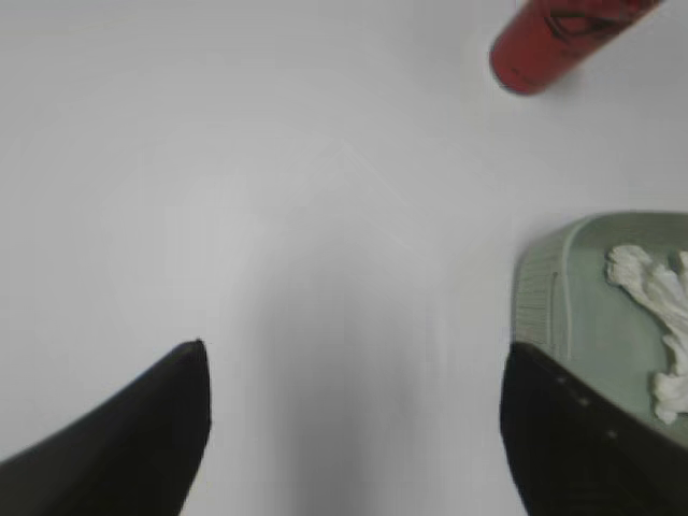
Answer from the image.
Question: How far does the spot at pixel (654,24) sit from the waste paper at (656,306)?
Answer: About 26.4 centimeters apart.

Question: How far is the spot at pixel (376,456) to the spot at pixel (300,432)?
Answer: Around 6.0 centimeters, point to point.

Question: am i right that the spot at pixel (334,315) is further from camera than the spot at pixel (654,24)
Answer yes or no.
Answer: No.

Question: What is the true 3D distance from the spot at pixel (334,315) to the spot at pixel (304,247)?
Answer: About 5.8 centimeters.

